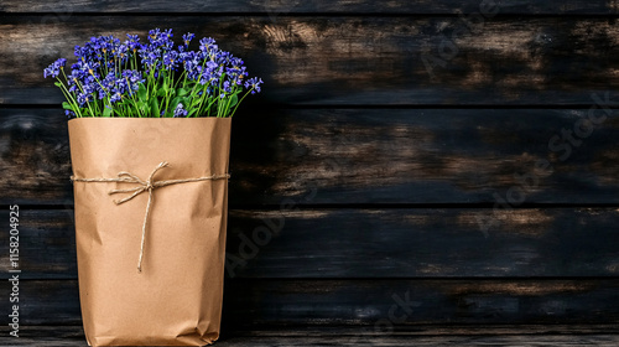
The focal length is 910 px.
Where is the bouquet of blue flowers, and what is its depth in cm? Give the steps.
Pixel: (152, 78)
Edge pixels: (43, 73), (261, 81)
Size in pixels = √((261 − 43)² + (81 − 73)²) = 218 px
True size ≈ 24.0 cm
Depth = focal length × true size / size in pixels = 910 × 24.0 / 218 = 100.2 cm
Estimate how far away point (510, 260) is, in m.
1.114
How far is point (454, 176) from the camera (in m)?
1.110
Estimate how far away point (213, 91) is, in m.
1.021
